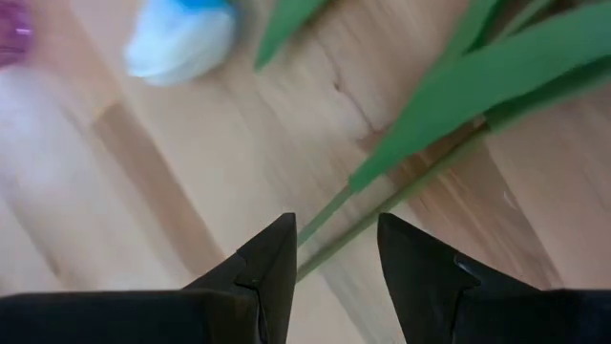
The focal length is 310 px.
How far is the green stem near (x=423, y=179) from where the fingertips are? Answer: Roughly 0.043 meters.
